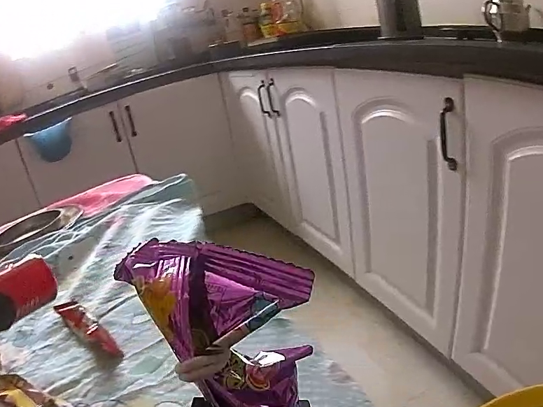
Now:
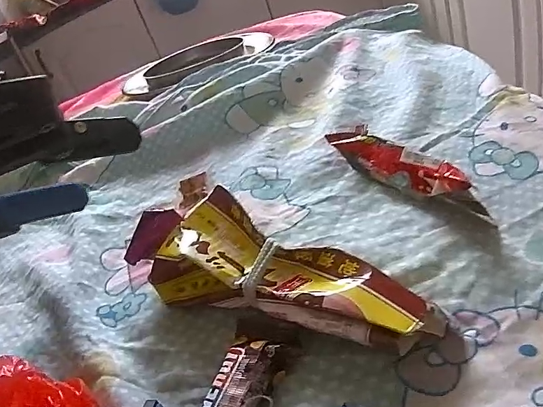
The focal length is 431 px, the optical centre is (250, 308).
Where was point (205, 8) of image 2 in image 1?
[77, 155]
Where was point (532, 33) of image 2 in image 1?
[339, 162]
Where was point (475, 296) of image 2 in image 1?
[88, 396]
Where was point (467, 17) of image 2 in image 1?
[293, 152]
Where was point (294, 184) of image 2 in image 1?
[37, 337]
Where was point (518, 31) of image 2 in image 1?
[329, 162]
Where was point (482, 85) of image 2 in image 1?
hidden
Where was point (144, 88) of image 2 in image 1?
out of view
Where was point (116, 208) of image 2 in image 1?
out of view
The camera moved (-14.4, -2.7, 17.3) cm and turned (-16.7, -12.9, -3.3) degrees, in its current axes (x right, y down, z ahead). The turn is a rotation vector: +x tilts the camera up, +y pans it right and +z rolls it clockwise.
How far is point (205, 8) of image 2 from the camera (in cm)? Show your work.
Same point in image 1: (77, 155)
Lens distortion: too large to triangulate
Estimated depth: about 117.1 cm
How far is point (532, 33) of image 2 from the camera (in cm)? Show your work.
Same point in image 1: (339, 162)
Lens distortion: too large to triangulate
Estimated depth: about 62.9 cm
